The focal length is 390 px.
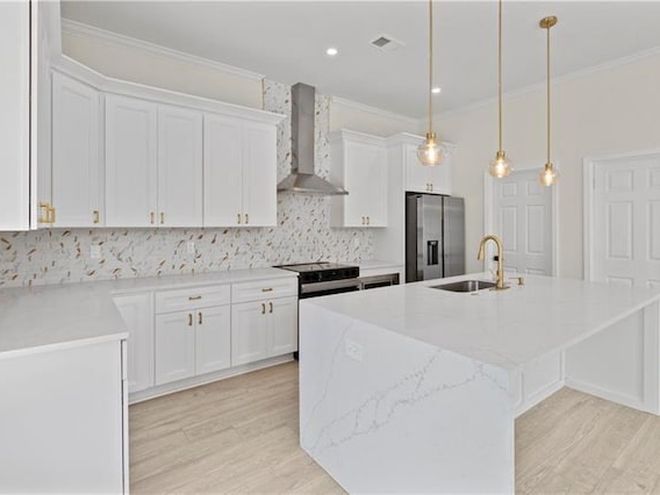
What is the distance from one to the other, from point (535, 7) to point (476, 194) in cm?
242

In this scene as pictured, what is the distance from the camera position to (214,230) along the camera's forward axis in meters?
3.81

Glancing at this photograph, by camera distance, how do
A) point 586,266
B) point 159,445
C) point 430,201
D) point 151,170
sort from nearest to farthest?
point 159,445 < point 151,170 < point 586,266 < point 430,201

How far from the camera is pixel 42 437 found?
1532 mm

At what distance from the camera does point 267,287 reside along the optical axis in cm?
355

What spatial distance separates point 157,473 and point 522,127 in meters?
4.63

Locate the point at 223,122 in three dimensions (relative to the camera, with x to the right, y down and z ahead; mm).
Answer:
(-942, -1110, 3519)

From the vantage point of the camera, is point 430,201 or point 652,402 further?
point 430,201

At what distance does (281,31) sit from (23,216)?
8.05 ft

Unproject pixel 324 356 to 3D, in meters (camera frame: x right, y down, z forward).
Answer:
(-0.03, 0.59, 2.12)

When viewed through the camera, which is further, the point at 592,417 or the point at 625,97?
the point at 625,97

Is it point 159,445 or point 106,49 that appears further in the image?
point 106,49

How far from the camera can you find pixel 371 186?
15.7ft

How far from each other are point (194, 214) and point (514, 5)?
9.56 feet

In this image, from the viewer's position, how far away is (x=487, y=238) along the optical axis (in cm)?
281

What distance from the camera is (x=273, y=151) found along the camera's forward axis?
3.86m

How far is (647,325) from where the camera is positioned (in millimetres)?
2652

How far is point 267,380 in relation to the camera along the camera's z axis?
3361mm

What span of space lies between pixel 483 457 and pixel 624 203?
11.4ft

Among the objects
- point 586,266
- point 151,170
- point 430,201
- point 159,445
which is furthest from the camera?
point 430,201

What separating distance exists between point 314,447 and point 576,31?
366 cm

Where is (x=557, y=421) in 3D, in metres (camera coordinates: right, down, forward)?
(1.52, 1.16, 2.58)

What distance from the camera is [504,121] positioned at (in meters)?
4.57
